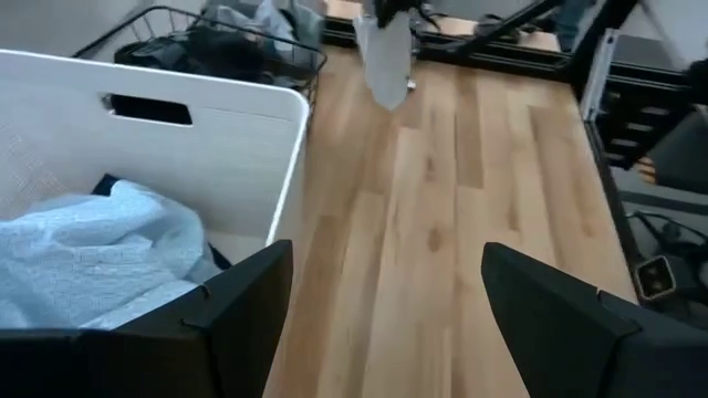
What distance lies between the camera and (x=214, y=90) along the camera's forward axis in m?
0.28

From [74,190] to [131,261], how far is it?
247 millimetres

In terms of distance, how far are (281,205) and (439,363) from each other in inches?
10.70

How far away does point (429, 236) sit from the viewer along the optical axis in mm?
472

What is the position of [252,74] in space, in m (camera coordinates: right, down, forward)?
(-0.130, -0.161, 0.450)

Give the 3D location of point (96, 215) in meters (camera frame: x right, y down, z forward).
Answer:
(-0.169, 0.008, 0.232)

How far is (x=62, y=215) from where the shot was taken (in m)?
0.22

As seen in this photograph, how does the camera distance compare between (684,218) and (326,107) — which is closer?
(326,107)

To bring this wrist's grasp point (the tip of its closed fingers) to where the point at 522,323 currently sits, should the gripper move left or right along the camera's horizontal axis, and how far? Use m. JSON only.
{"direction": "right", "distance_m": 0.030}

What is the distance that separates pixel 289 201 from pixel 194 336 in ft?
0.64

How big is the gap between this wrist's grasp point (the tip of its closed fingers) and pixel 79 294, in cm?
20.5

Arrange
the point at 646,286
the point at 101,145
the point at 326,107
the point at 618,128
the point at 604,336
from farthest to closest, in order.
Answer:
1. the point at 618,128
2. the point at 326,107
3. the point at 646,286
4. the point at 101,145
5. the point at 604,336

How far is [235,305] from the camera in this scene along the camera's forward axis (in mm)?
67

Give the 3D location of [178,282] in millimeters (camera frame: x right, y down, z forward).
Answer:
(-126, 57, 253)

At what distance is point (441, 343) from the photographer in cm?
39.2

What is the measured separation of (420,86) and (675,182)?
2.00m

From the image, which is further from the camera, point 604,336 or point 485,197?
point 485,197

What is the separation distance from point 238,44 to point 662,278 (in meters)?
0.58

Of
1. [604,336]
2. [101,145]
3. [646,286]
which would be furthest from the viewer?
[646,286]

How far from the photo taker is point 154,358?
0.147ft

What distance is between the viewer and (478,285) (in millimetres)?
435

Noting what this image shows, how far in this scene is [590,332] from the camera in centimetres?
6.4

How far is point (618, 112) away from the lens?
2.406ft

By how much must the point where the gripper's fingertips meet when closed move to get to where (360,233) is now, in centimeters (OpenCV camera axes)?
(-0.5, 2.2, 35.7)

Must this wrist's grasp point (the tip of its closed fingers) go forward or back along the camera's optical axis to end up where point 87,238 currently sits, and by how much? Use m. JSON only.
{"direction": "forward", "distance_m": 0.107}

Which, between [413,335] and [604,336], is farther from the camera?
[413,335]

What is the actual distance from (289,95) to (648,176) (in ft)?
7.45
